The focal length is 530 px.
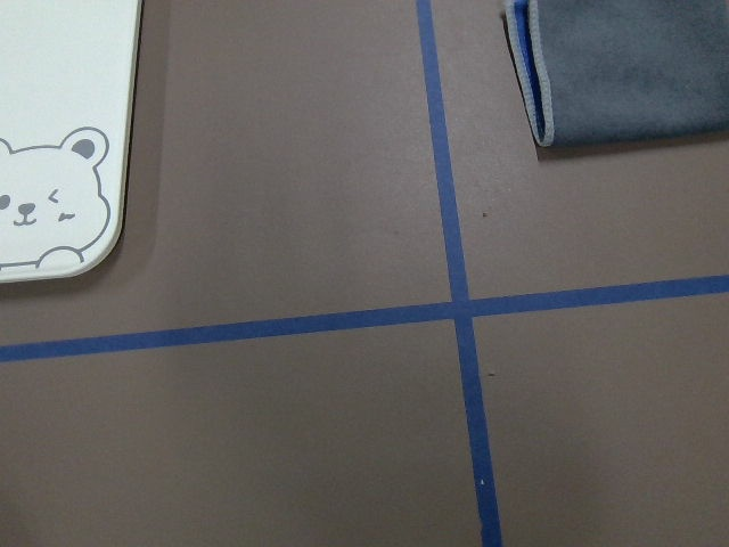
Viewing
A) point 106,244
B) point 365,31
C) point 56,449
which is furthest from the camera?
point 365,31

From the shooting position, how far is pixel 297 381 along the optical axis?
30.2 cm

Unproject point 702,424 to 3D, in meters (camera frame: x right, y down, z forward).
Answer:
(0.177, 0.080, 0.276)

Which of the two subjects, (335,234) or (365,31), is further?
(365,31)

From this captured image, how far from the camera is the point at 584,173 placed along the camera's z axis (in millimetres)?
322

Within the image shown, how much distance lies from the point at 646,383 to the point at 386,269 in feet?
0.510

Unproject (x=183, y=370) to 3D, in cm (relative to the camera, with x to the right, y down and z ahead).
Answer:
(-10.7, 5.8, 31.0)

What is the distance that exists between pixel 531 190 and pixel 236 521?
0.254m

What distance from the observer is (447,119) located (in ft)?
1.123

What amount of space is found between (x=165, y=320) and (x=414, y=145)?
0.189 metres

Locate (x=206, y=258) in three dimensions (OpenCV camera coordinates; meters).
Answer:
(-0.099, -0.009, 0.329)

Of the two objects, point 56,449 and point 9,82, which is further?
point 9,82

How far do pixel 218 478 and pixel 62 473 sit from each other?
92mm

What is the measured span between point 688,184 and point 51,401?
0.401 m

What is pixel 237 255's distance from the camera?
328 millimetres

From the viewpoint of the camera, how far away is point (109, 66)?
379 millimetres

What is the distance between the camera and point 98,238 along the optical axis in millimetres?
337

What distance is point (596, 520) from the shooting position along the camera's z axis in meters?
0.267

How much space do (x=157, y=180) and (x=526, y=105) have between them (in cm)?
24.5

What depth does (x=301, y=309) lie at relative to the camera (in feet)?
1.030

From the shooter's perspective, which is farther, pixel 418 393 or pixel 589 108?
pixel 589 108

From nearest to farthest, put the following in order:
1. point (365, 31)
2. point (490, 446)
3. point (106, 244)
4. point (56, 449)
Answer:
point (490, 446)
point (56, 449)
point (106, 244)
point (365, 31)

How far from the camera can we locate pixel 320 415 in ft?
0.968
